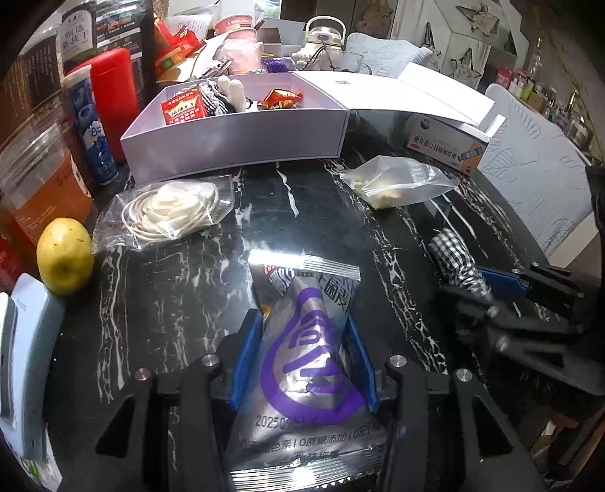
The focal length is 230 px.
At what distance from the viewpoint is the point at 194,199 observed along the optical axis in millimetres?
157

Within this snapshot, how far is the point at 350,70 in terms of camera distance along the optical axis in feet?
1.10

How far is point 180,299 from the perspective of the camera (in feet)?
0.43

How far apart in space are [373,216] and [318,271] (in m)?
0.10

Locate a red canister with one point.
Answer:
(113, 94)

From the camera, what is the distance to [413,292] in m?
0.15

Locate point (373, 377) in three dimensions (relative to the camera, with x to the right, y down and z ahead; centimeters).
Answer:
(2.6, 4.3, 7.2)

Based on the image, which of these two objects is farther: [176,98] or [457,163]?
[457,163]

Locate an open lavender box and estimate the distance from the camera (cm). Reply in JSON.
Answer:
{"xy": [235, 144], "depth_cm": 19.2}

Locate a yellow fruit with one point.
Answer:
(64, 257)

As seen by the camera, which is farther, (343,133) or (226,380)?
(343,133)

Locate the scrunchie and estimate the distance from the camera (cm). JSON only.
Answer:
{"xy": [452, 257], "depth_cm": 14.7}

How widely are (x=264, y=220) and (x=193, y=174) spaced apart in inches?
3.94

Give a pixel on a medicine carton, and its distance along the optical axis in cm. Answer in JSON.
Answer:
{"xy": [446, 148], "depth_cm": 25.9}

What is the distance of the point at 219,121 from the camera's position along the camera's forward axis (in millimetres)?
169

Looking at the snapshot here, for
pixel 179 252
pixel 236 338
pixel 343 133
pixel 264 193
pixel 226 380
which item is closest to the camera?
pixel 226 380

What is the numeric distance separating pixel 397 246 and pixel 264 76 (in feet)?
1.15

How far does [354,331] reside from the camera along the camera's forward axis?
99mm

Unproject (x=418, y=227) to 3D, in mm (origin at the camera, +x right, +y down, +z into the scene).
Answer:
(105, -26, 188)

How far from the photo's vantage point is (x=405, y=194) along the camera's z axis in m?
0.17

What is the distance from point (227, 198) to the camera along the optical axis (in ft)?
0.61

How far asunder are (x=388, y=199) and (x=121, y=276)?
21.5 centimetres
